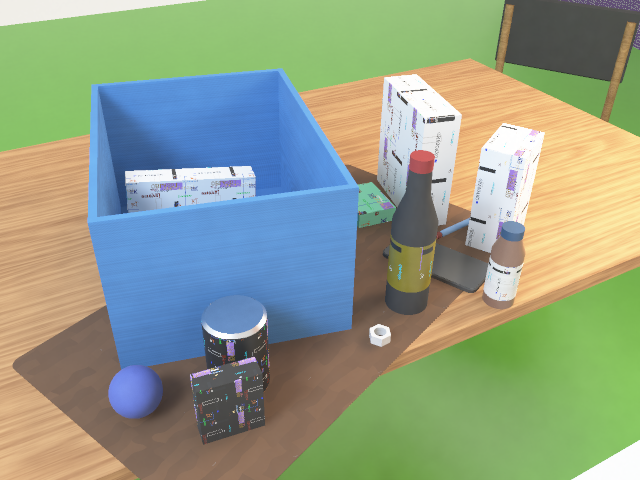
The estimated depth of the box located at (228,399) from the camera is 69.4cm.
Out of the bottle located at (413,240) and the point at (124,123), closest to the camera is the bottle located at (413,240).
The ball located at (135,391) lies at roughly 71.3cm from the camera.
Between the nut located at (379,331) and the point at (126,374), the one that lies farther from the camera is the nut located at (379,331).
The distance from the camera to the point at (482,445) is 169.3cm.
